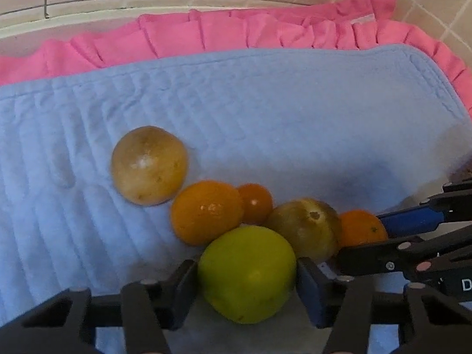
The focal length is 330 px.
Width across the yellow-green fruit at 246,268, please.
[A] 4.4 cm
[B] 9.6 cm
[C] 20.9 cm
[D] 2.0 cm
[A]
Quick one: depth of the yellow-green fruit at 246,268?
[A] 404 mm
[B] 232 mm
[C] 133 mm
[C]
